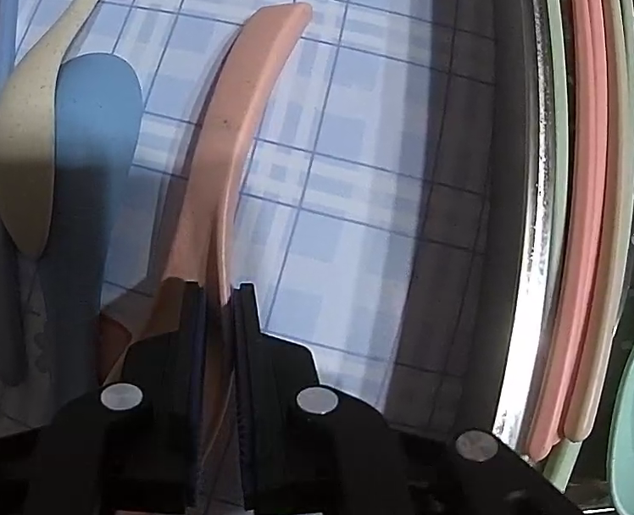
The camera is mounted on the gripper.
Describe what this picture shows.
A black gripper is positioned around a pink utensil on a checked surface, with blue and beige utensils to the left and several pastel-coloured items lined up on the right.
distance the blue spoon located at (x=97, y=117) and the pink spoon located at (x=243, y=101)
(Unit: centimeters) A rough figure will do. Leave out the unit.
4
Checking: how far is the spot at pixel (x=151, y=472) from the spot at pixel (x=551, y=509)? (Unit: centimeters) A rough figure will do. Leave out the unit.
6
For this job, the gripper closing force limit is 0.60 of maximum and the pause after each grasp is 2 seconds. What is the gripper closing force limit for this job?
The gripper closing force limit is 0.60 of maximum.
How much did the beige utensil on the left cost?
Can't tell from the photo.
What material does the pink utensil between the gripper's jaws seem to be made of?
It seems to be made of plastic.
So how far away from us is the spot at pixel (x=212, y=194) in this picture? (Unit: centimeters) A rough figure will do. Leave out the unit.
13
